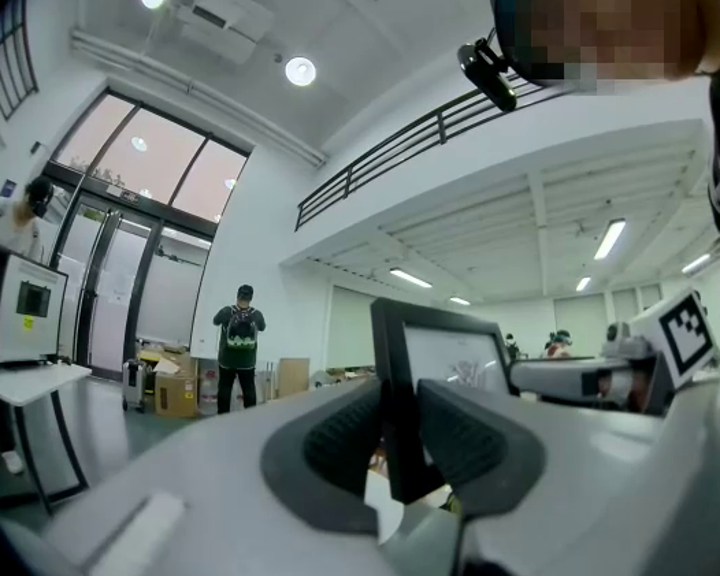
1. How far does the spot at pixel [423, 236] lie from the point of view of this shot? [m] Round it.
Somewhere near 2.7 metres.
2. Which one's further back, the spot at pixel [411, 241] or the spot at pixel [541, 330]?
Looks like the spot at pixel [541, 330].
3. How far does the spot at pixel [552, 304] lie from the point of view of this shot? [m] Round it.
About 4.5 metres from the camera.
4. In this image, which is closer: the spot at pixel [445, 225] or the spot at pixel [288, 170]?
The closer one is the spot at pixel [445, 225].
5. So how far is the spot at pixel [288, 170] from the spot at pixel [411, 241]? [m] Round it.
My estimate is 3.1 metres.
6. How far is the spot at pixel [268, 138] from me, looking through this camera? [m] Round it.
Maybe 3.5 metres.
